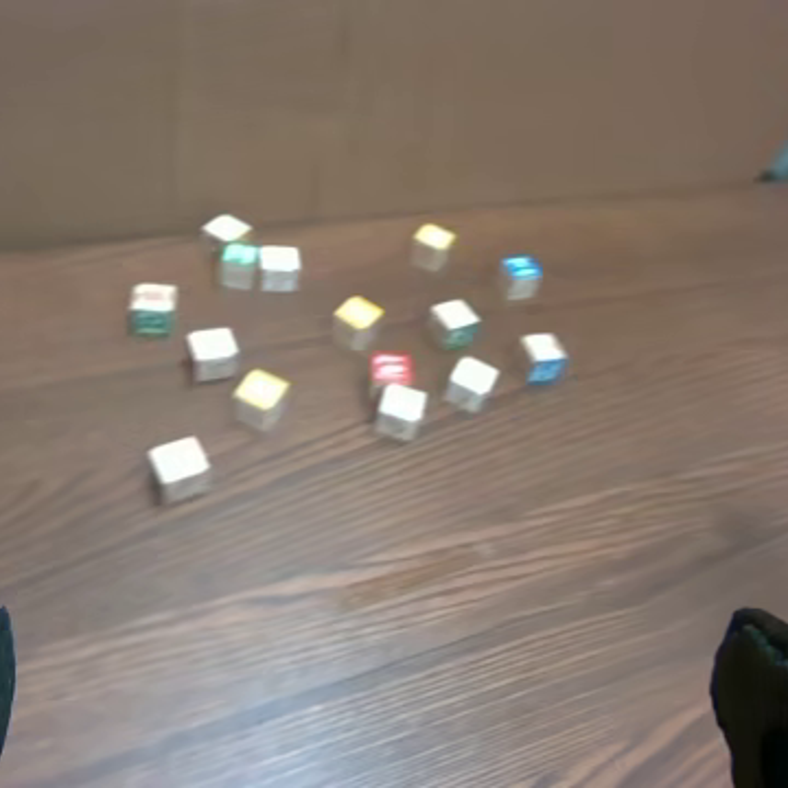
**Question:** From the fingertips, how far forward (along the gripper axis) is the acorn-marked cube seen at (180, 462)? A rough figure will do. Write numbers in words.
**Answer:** fourteen inches

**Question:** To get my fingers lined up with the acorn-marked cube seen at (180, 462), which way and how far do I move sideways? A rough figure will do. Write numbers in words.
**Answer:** four inches to the left

